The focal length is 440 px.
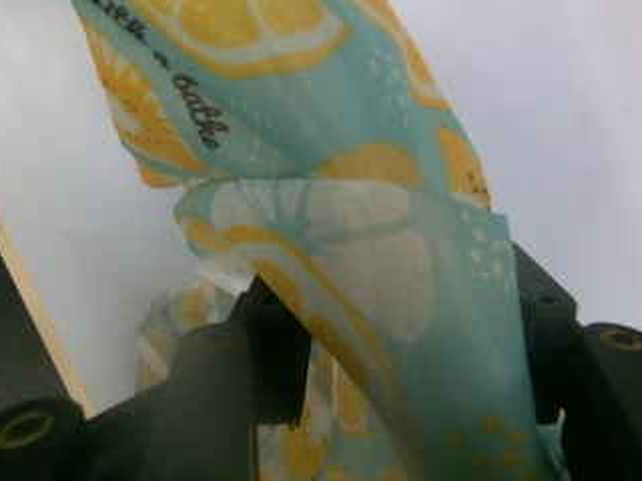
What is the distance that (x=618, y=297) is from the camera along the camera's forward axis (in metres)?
0.32

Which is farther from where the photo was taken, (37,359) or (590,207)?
(37,359)

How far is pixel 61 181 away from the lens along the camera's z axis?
31.2cm

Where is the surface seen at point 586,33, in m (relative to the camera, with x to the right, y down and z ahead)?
(0.187, -0.147, 0.293)

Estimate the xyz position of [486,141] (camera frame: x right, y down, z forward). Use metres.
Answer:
(0.119, -0.071, 0.304)

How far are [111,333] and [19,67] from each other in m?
0.19

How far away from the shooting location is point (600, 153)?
0.30 m

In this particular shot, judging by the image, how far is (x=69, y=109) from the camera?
0.30m

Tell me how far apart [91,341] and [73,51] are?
0.20 meters

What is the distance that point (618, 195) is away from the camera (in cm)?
30.7

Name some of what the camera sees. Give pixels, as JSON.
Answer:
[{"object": "cloth", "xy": [328, 121]}]

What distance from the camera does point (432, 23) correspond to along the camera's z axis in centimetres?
29.4

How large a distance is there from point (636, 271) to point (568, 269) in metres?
0.05

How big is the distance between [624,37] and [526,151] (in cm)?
10.5

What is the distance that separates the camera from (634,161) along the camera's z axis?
304 mm

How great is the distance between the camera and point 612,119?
0.30 meters
